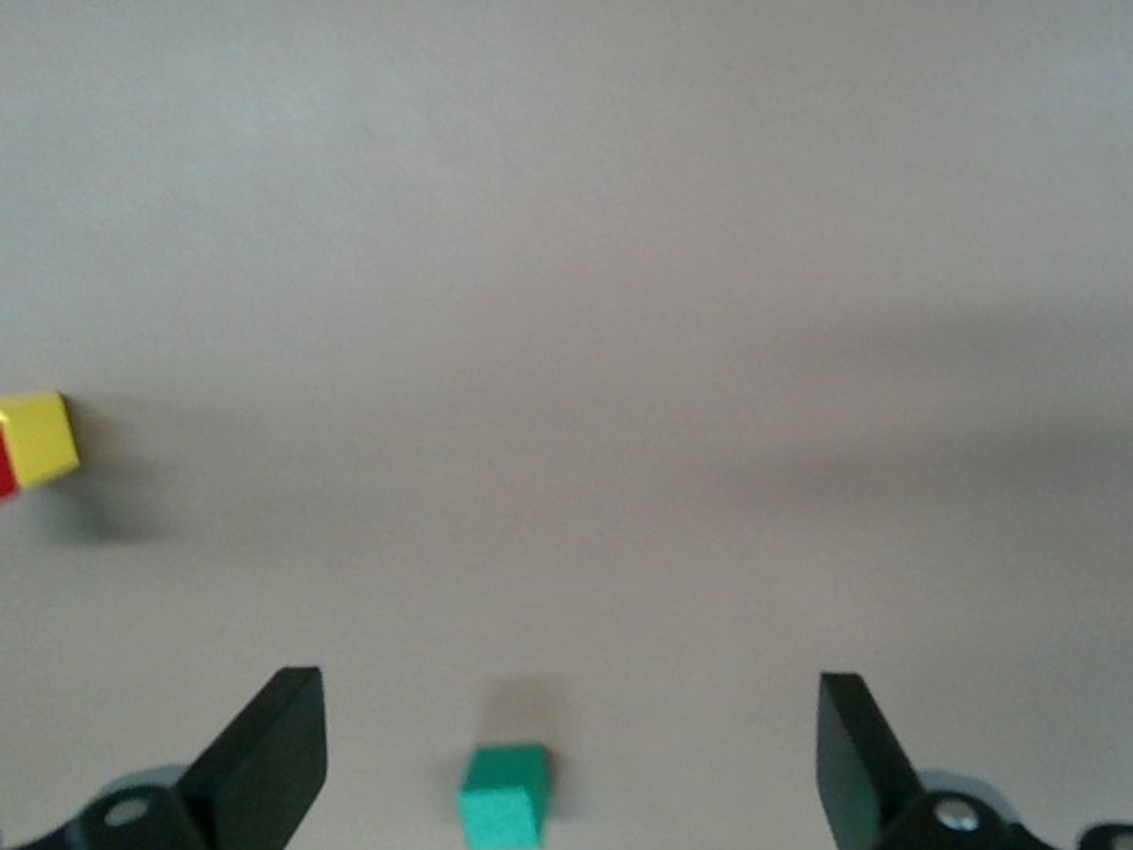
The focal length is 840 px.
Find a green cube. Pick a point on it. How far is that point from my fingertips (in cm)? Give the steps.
Where the fingertips would meet: at (580, 694), depth ≈ 16.4 cm
Green cube: at (503, 798), depth ≈ 55.1 cm
Ahead = object depth − fingertip depth = 55.1 − 16.4 = 38.7 cm
Right of the fingertips ≈ -7.7 cm
Down from the fingertips ≈ 21.1 cm
Distance = √(ahead² + right² + down²) = √(38.7² + (-7.7)² + 21.1²) = 44.7 cm
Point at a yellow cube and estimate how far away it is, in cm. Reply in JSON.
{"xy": [33, 418], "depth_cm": 52.9}
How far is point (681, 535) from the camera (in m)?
0.554
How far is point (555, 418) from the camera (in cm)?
53.9
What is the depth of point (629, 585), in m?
0.564
